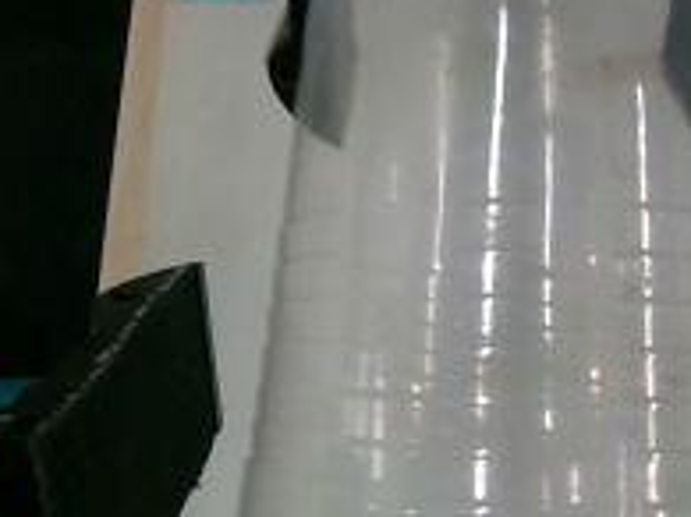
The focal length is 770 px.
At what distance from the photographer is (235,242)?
232 mm

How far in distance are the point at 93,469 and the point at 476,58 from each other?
0.060 meters

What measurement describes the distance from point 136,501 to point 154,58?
0.197 meters

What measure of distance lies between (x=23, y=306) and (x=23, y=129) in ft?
0.288

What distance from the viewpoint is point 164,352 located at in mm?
89

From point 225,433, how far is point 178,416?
5.09 inches

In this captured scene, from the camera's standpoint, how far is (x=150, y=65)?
0.253m

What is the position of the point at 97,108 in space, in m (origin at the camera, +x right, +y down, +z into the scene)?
(-0.122, -0.075, 0.403)

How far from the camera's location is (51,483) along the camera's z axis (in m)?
0.068

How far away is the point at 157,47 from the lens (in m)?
0.255

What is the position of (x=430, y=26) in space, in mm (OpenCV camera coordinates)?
(10, -28, 92)

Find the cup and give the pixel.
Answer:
(540, 377)

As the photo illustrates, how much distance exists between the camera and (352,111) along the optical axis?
9.3 centimetres

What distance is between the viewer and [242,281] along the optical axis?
228mm

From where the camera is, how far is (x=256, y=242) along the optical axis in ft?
0.757
